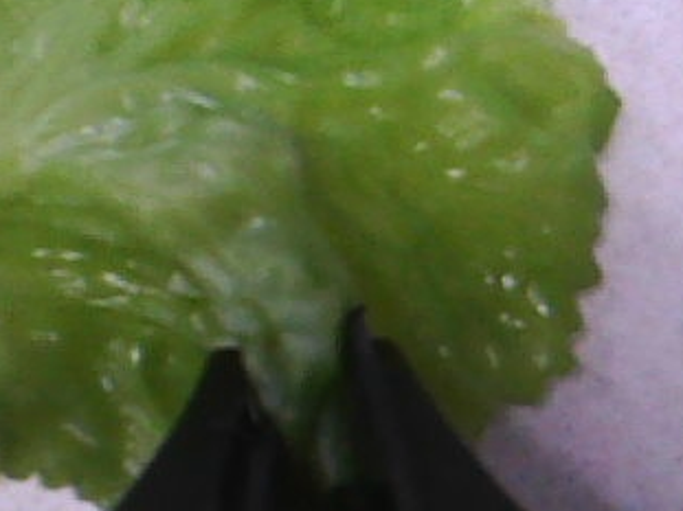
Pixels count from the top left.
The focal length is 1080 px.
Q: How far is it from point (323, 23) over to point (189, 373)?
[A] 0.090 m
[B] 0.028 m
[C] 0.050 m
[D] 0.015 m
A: C
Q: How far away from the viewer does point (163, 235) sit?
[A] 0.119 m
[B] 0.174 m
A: A
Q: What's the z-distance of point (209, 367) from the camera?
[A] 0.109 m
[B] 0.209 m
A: A
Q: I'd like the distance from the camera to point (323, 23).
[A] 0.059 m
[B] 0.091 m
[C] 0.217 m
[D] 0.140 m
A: D
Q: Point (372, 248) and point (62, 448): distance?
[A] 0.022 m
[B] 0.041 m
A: B
